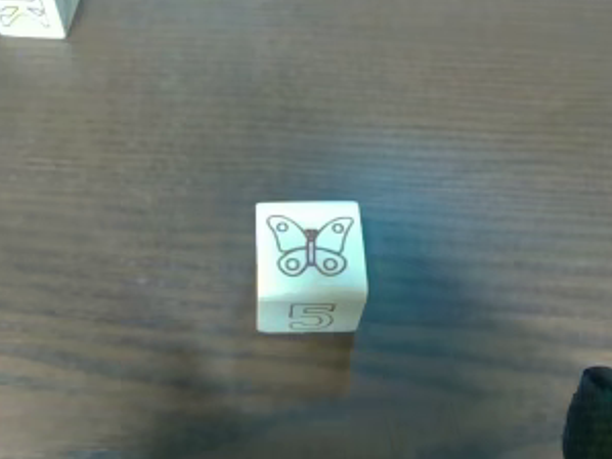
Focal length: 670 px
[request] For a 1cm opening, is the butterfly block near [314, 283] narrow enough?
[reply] No.
